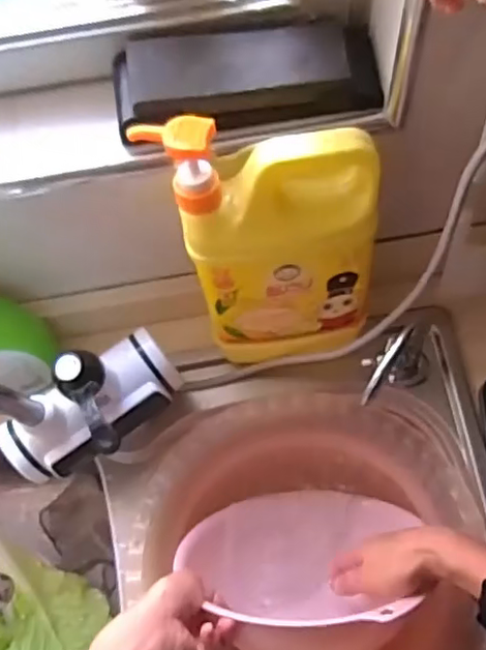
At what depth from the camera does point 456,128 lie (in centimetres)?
55.5

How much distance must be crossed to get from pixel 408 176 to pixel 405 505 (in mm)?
329

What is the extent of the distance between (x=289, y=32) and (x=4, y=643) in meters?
0.627

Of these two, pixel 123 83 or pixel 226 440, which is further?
pixel 226 440

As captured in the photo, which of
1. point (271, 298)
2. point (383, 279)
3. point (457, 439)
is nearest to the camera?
point (271, 298)

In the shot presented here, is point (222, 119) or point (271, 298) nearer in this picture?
point (222, 119)

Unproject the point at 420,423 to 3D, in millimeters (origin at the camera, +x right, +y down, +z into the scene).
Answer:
(180, 100, 621)

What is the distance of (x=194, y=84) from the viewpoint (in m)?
0.461

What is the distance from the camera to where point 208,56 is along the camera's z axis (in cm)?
47.0

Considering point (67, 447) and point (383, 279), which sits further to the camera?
point (383, 279)

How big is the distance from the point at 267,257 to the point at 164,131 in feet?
0.386

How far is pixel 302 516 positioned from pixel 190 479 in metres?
0.125

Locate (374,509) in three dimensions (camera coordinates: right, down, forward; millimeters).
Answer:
(136, 190, 623)

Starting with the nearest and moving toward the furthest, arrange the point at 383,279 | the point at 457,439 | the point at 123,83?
1. the point at 123,83
2. the point at 457,439
3. the point at 383,279

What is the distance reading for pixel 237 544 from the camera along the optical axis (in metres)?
0.611

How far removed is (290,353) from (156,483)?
177 mm

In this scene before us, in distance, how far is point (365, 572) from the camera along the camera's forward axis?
0.468m

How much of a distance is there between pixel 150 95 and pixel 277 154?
9.4 centimetres

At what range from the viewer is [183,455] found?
59.1 centimetres

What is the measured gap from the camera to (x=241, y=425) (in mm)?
611

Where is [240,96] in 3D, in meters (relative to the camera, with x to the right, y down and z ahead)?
(-0.001, -0.152, 0.462)

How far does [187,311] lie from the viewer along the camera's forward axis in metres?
0.668

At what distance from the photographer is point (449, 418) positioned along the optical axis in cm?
61.3
